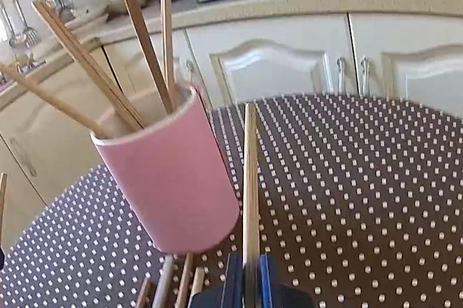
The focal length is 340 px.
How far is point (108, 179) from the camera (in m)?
0.387
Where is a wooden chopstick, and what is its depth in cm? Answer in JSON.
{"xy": [62, 107], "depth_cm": 20.9}
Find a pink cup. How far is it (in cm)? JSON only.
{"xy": [170, 172], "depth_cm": 21.9}
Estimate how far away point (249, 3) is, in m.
0.618
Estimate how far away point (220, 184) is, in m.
0.254
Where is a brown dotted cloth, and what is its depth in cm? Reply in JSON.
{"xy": [419, 232], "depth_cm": 22.3}
